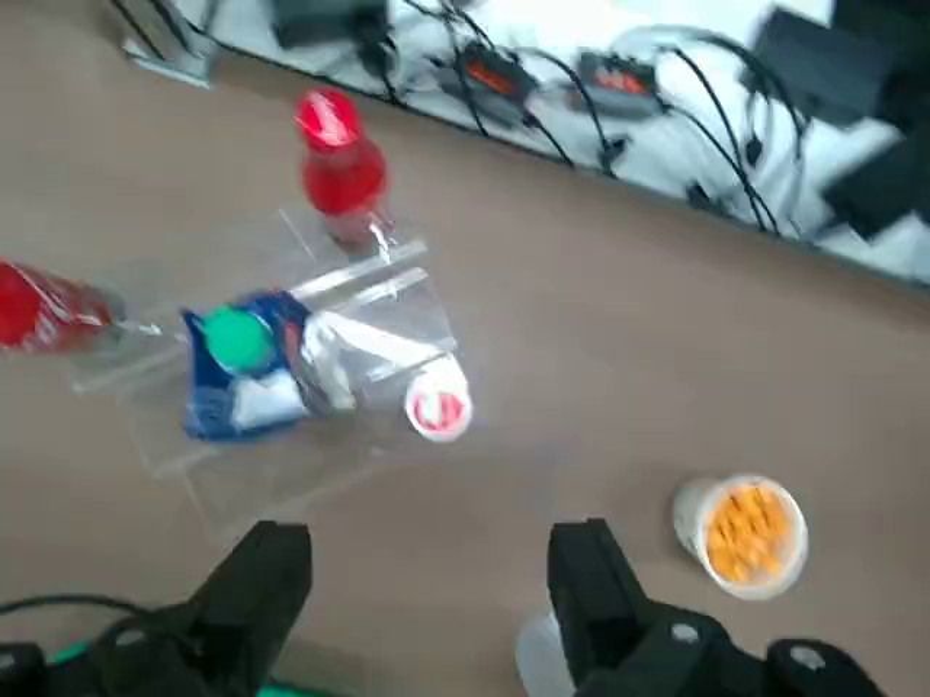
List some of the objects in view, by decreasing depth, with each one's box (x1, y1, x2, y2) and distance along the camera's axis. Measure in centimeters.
1. black power adapter: [753, 9, 895, 126]; 64.1 cm
2. cup of orange snacks: [673, 475, 808, 600]; 57.4 cm
3. bottle with red label: [0, 260, 119, 353]; 31.1 cm
4. green round cap: [202, 306, 273, 372]; 29.9 cm
5. bottle with red label: [296, 89, 394, 251]; 29.8 cm

